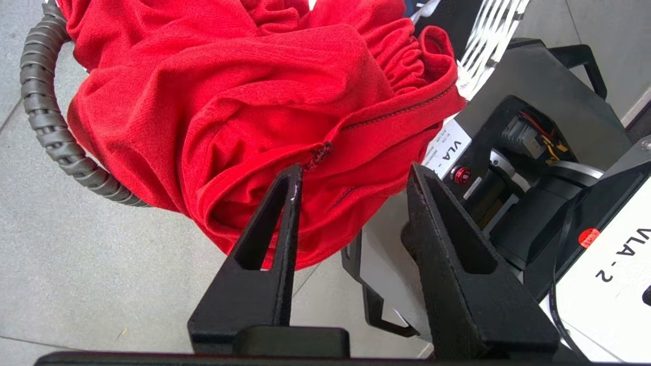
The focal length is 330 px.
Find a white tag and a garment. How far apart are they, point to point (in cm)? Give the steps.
White tag: pixel (448, 145), depth: about 43.4 cm
Garment: pixel (236, 89), depth: about 14.4 cm
Gap across the image: about 20.1 cm
Depth gap = 43.4 - 14.4 = 29.0 cm
Distance = sqrt(gap across the image^2 + depth gap^2) = sqrt(20.1^2 + 29.0^2) = 35.3 cm
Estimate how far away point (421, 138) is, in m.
0.202
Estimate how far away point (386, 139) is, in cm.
18.2
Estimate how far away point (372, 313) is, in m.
0.565
